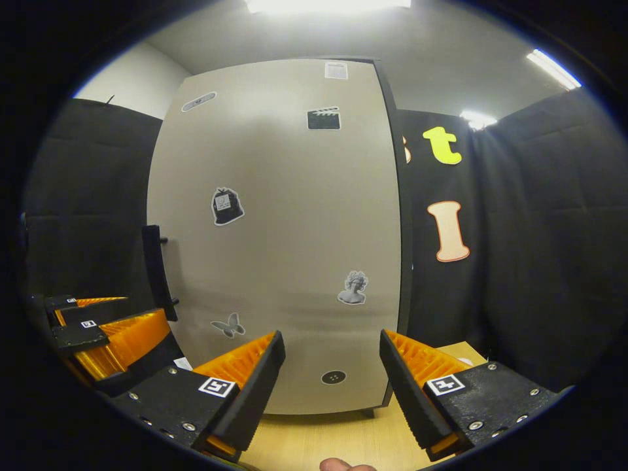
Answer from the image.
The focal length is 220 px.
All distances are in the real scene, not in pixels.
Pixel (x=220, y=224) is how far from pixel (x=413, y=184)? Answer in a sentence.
The segment joining pixel (x=413, y=184) and pixel (x=220, y=224) has a length of 87.4 centimeters.
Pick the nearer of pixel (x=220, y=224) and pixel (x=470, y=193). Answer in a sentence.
For pixel (x=220, y=224) versus pixel (x=470, y=193), closer to the camera is pixel (x=220, y=224).
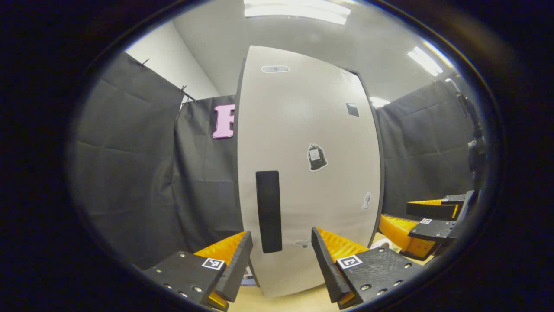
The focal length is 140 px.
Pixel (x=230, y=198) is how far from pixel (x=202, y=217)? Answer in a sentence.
The segment joining pixel (x=202, y=217) and pixel (x=230, y=198) has a length of 27.5 centimeters.
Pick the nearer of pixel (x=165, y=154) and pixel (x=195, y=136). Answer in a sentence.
For pixel (x=165, y=154) versus pixel (x=195, y=136), closer to the camera is pixel (x=165, y=154).
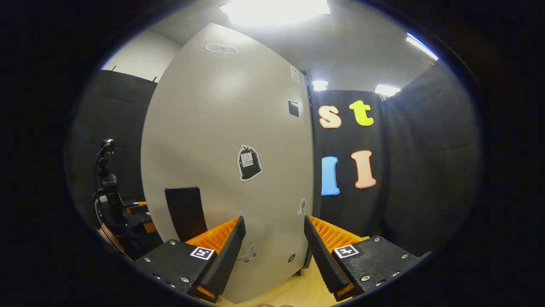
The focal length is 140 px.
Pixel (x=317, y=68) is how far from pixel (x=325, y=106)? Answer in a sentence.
The segment joining pixel (x=325, y=106) and pixel (x=317, y=68) has a length of 69.8 centimeters.
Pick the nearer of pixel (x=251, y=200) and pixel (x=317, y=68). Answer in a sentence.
For pixel (x=251, y=200) versus pixel (x=317, y=68), closer to the camera is pixel (x=251, y=200).
